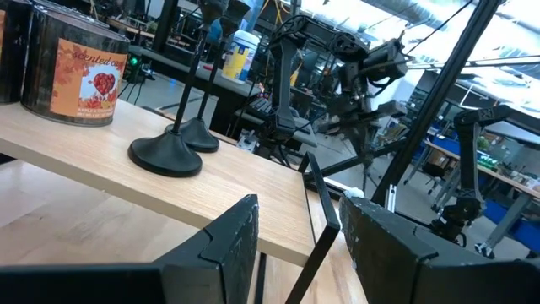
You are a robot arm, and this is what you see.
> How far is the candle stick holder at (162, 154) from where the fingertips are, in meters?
I'd put it at 0.179 meters.
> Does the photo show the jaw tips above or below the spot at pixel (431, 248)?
In the photo, the jaw tips are above the spot at pixel (431, 248).
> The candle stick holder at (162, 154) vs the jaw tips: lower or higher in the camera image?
In the camera image, the candle stick holder at (162, 154) appears higher than the jaw tips.
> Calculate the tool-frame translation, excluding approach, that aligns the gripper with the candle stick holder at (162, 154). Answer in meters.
The gripper should go 0.111 meters left and 0.030 meters down.
